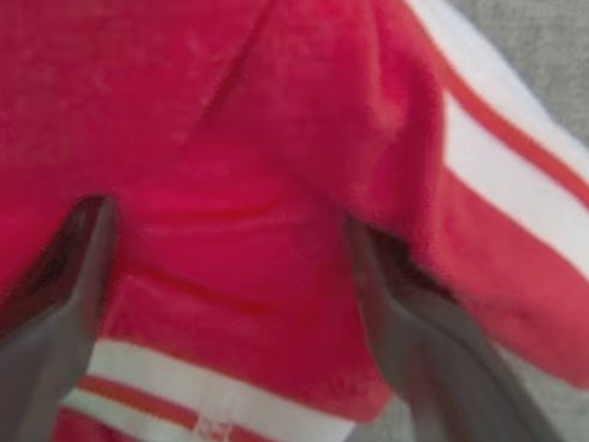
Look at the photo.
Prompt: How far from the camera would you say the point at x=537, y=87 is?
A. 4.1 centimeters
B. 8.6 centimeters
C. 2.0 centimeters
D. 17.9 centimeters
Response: B.

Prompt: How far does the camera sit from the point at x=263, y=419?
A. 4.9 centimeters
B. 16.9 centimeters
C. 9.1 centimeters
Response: C.

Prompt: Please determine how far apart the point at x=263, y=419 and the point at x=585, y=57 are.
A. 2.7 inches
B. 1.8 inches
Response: A.

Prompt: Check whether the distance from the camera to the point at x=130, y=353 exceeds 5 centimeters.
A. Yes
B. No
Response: A.

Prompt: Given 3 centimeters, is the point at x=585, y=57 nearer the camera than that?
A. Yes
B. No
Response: B.

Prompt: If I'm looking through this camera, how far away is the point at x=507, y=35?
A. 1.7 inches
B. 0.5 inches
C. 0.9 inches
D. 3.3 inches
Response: D.

